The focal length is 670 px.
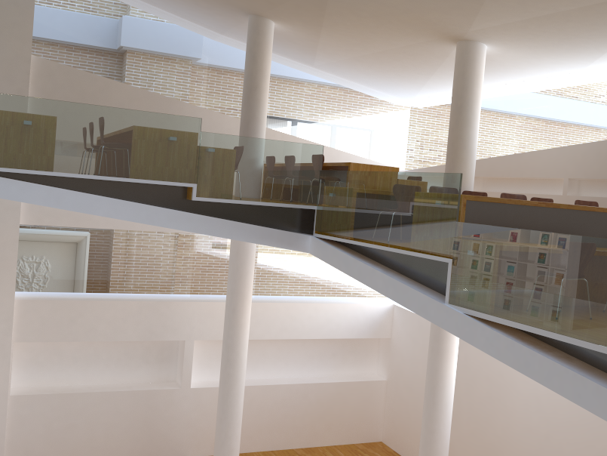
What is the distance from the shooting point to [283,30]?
11.2 meters

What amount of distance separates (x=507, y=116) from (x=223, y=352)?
6305mm

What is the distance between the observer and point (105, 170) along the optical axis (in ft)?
24.1

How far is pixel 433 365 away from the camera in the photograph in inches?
389

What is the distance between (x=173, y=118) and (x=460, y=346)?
7.25m

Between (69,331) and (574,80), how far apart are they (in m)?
9.30

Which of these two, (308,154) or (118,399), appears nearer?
(308,154)

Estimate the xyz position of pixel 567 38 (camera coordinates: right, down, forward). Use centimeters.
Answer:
(341, -245, 869)

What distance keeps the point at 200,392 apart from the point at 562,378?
347 inches

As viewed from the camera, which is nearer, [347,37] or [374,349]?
[347,37]

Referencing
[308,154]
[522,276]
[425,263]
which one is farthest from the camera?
[308,154]

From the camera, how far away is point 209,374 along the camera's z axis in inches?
520

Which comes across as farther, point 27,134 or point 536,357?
point 27,134

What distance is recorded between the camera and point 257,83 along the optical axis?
10725 millimetres

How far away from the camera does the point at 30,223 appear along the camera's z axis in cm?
1122

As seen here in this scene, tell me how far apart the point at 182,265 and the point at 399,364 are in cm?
500

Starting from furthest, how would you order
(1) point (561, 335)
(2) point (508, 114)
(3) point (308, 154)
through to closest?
(2) point (508, 114) > (3) point (308, 154) > (1) point (561, 335)

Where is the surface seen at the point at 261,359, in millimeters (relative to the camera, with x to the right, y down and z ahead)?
(-863, 2681, 13657)

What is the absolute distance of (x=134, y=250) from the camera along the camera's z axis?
40.1 feet

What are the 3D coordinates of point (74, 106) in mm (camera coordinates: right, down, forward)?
(-2480, -1309, 7154)

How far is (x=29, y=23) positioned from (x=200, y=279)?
540 centimetres

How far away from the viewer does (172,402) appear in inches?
492

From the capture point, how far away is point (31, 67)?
1101 cm
